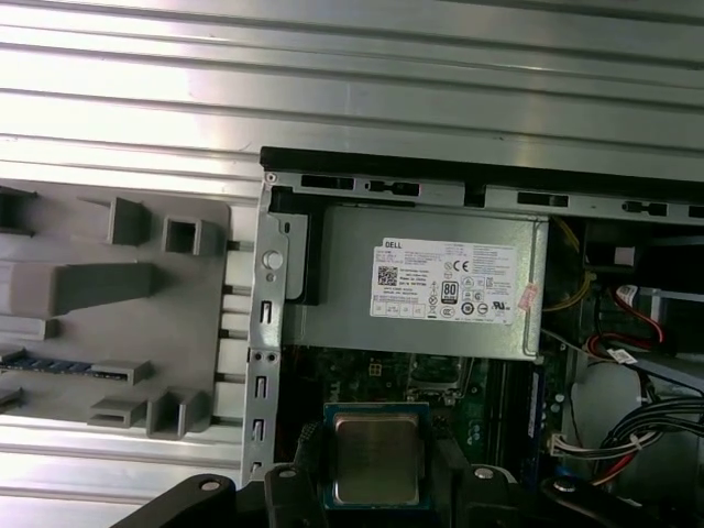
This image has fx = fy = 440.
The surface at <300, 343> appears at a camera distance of 235 mm.
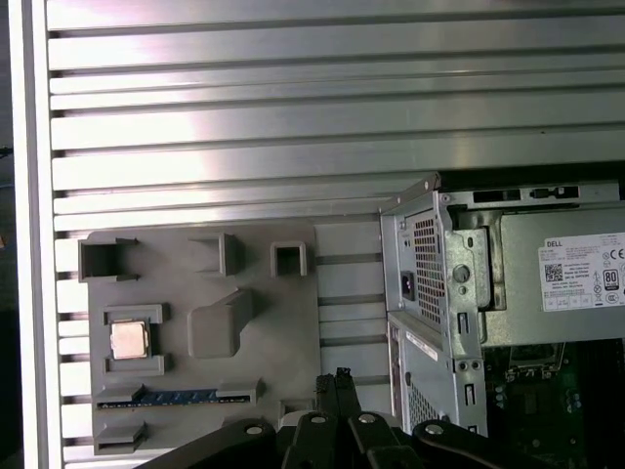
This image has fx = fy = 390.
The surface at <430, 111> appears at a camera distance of 386 mm.
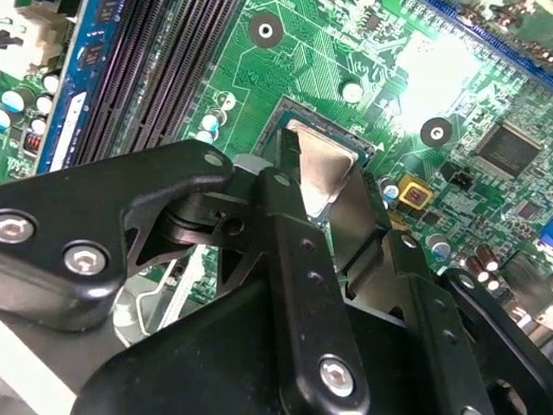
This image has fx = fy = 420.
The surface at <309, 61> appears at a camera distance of 151 mm.
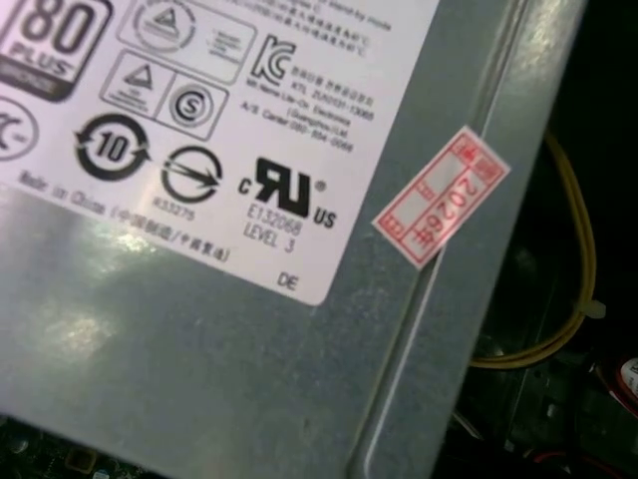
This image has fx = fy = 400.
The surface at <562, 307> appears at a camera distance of 196 mm.
